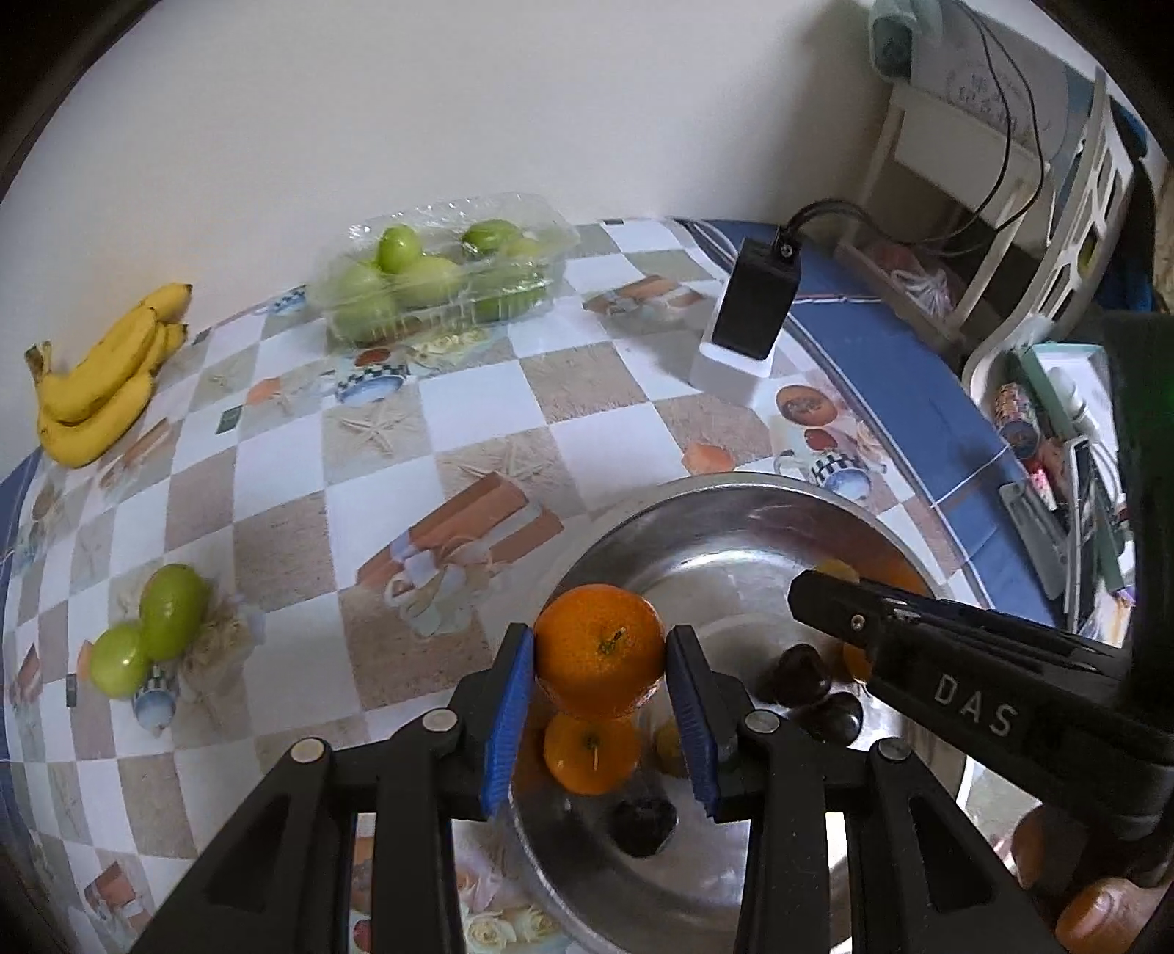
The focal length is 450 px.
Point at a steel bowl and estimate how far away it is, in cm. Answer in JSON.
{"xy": [715, 551], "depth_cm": 21.3}
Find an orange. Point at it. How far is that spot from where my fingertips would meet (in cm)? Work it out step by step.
Where the fingertips would meet: pixel (594, 633), depth ~ 13.1 cm
Orange: pixel (596, 641), depth ~ 11.1 cm
Forward = object depth - fingertip depth = 11.1 - 13.1 = -2.0 cm
Right of the fingertips ~ 0.1 cm
Down from the fingertips ~ -0.3 cm
Distance = sqrt(forward**2 + right**2 + down**2) = sqrt((-2.0)**2 + 0.1**2 + (-0.3)**2) = 2.0 cm
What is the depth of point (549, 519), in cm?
22.0
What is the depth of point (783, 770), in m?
0.063
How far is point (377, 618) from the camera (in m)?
0.186
